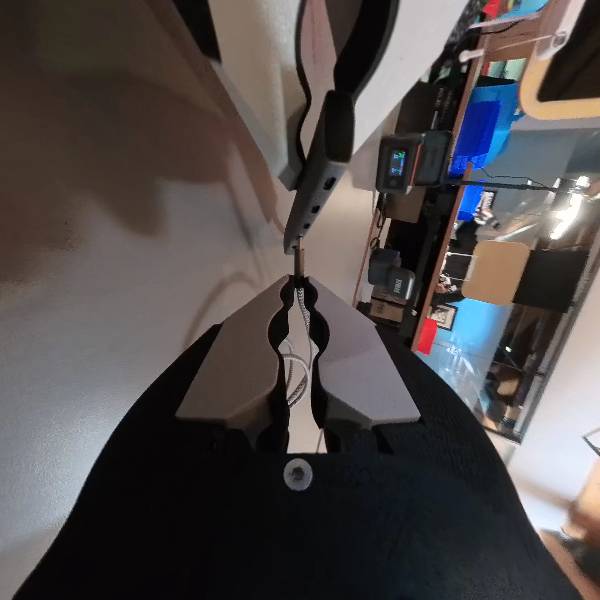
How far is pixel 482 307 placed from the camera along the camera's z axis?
3.309 metres

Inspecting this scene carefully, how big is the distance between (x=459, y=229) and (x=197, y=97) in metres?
2.186

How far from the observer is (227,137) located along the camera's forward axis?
5.22 inches

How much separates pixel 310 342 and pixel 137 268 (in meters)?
0.218

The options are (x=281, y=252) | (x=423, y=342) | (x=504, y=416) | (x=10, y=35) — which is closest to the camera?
(x=10, y=35)

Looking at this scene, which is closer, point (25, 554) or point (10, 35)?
point (10, 35)

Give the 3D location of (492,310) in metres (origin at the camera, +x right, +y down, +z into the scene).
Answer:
(2.499, 0.132, 3.265)

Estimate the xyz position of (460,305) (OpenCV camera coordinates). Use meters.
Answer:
(2.174, 0.070, 3.410)

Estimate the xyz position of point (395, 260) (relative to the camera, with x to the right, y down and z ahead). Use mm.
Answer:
(186, -77, 492)

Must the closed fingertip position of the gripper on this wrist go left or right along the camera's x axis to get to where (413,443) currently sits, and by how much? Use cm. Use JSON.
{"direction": "right", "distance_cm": 2.7}

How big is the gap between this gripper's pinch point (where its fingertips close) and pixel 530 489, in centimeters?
490.6

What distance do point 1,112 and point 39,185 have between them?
18 millimetres

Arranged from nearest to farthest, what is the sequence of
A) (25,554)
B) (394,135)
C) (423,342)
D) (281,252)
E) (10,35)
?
(10,35) < (25,554) < (281,252) < (394,135) < (423,342)

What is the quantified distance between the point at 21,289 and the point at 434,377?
131mm

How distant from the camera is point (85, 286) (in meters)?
0.094

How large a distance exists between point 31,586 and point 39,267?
0.082 meters

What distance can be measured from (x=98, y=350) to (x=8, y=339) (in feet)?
0.090

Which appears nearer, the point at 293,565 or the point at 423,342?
the point at 293,565

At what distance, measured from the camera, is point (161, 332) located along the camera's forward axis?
0.128 metres

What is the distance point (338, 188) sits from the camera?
276mm

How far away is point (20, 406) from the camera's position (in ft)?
0.285

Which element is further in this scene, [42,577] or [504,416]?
[504,416]

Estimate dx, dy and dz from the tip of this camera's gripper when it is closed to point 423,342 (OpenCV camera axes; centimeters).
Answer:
(91.6, 32.9, 170.7)

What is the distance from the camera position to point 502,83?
5.540 feet

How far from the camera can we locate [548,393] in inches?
119.96

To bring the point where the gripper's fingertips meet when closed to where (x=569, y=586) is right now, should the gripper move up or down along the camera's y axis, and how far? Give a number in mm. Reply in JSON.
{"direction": "down", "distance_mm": 59}

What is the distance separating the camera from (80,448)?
0.355 feet
